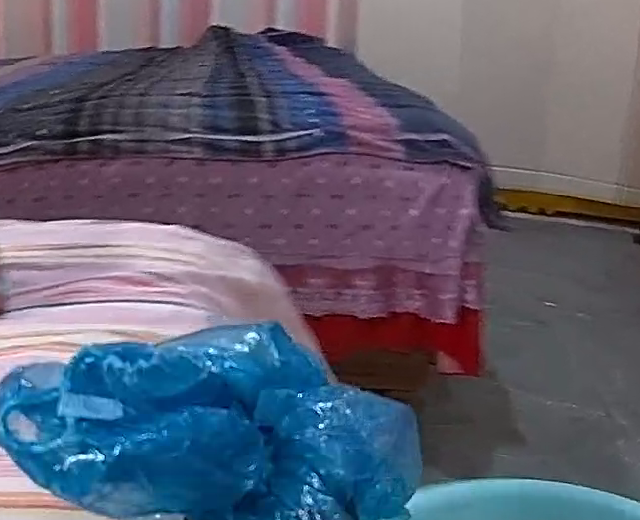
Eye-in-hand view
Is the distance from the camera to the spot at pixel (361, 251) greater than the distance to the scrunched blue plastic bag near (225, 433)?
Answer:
yes
